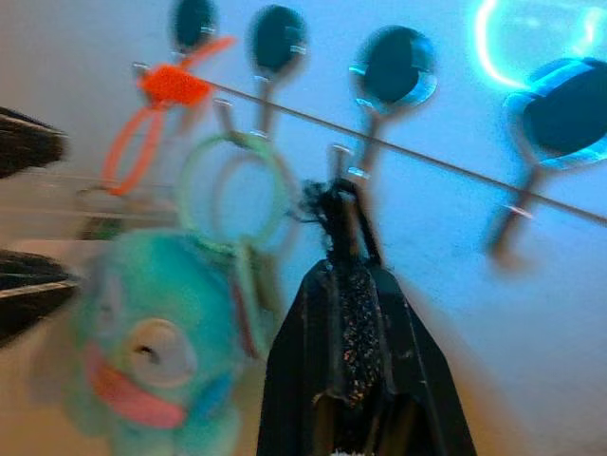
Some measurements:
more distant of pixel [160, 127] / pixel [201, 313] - pixel [160, 127]
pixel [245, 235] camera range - 13.1 centimeters
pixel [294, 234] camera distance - 12.2 centimeters
